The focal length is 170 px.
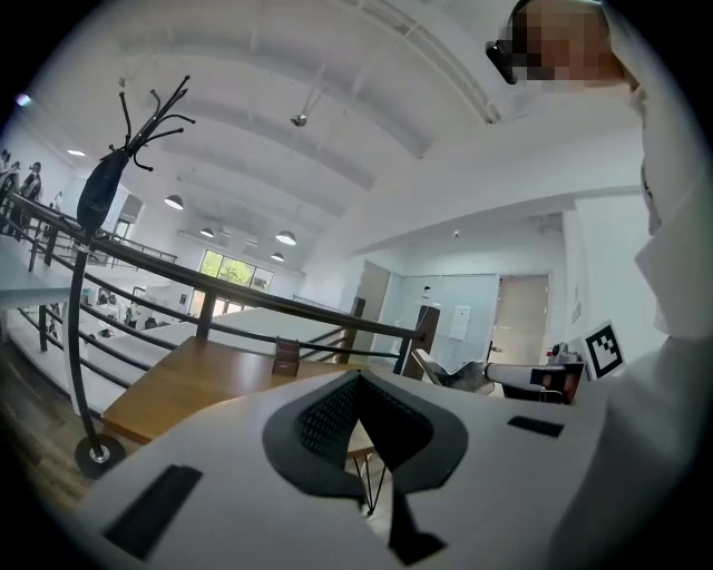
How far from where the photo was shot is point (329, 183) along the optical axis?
374.0cm

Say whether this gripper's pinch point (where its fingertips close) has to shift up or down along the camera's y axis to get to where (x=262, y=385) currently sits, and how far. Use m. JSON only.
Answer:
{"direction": "down", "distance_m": 0.310}

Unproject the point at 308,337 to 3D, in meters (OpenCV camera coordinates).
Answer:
(-0.785, 0.817, 2.552)

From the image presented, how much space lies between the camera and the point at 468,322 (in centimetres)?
305.5

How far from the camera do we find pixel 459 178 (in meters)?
1.542

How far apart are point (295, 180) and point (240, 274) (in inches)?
182.11

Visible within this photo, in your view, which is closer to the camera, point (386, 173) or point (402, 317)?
point (386, 173)

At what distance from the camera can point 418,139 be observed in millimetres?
2119

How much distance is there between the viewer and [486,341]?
264.9 cm

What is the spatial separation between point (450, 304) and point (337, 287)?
2.763 metres

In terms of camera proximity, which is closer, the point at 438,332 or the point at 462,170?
the point at 462,170

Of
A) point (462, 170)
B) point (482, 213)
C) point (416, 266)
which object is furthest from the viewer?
point (416, 266)

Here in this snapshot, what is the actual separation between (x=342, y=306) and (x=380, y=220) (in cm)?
222.2

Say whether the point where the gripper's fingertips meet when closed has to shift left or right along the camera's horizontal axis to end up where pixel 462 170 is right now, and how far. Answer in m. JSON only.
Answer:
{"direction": "right", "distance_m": 1.197}

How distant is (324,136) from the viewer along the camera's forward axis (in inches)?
97.98

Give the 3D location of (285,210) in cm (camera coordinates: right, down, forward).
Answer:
(-242.2, -255.7, 516.2)

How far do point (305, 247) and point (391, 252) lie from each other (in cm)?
399.3

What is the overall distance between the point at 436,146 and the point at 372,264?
10.169 feet

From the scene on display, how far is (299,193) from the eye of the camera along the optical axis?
13.925ft

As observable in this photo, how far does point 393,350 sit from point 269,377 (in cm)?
405.8

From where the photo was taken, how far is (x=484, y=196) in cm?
126.1

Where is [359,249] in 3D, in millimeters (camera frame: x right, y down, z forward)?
(33, -724, 3276)

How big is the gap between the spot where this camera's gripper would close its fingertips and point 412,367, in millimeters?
1752

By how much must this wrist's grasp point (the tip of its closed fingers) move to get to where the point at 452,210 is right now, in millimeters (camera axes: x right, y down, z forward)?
(991, -849, 1437)

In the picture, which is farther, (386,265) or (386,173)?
(386,265)

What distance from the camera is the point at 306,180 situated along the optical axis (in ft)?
12.326

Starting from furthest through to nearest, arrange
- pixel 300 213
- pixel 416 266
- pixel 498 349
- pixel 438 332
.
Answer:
pixel 300 213, pixel 416 266, pixel 438 332, pixel 498 349
